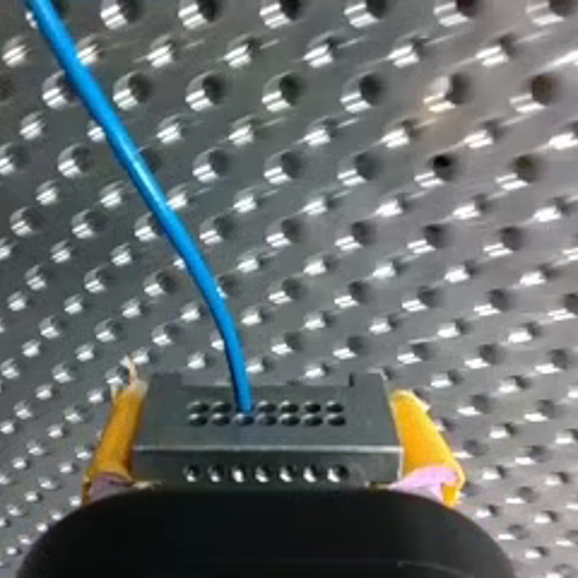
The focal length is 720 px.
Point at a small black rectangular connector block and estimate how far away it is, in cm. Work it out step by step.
Position in the image: (314, 439)
Edge pixels: (140, 431), (393, 431)
Size in the image = 393 - 140 = 253 px
Actual size ~ 3.9 cm
Depth = focal length * actual size / size in the image = 720 * 3.9 / 253 = 11.1 cm
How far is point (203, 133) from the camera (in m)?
0.194
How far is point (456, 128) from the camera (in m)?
0.181
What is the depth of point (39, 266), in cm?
23.3
